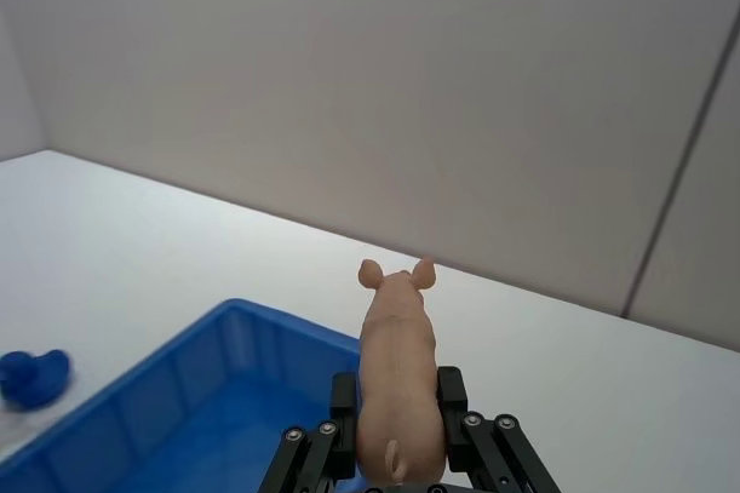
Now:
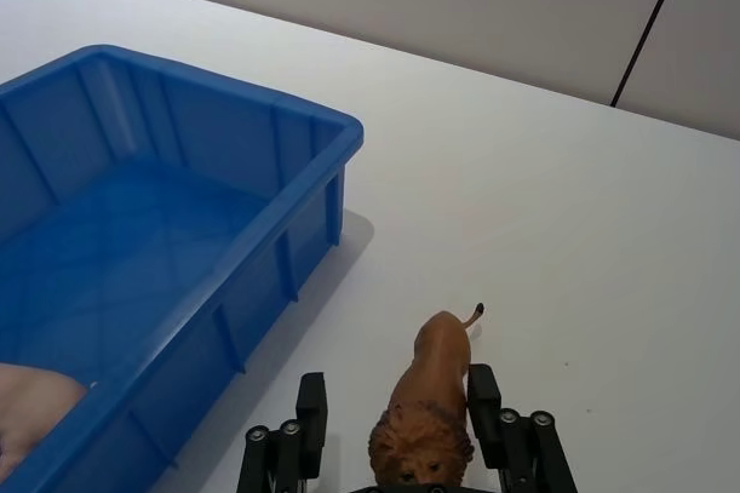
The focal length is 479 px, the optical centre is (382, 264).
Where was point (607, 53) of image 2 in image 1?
[614, 278]
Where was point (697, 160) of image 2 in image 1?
[700, 372]
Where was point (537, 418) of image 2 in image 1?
on the gripper
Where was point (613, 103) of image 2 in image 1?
[624, 314]
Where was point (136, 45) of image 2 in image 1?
[239, 263]
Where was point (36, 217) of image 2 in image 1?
[175, 428]
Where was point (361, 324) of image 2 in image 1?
out of view
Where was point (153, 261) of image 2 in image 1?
[261, 469]
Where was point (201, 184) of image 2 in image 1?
[294, 398]
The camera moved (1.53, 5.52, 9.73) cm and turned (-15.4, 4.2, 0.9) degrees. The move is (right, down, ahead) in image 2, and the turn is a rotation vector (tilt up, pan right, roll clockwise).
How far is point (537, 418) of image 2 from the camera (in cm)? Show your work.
Match in image 1: it moves with the camera, so can't triangulate
Estimated depth: about 14.8 cm
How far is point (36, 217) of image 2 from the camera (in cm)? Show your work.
Match in image 1: (175, 428)
Lens distortion: small
Without the rotation = (175, 428) rotated by (15.4, -4.2, -0.9) degrees = (146, 300)
Parallax in x = 146 - 36 = 110 px
Pixels from centre = 146 - 382 = -236 px
Depth = (focal length * move right - pixels from centre * move ahead) / parallax = (479 * 1.53 - (-236) * 9.73) / 110 = (732.87 - (-2296.28)) / 110 = 3029.15 / 110 = 27.5 cm
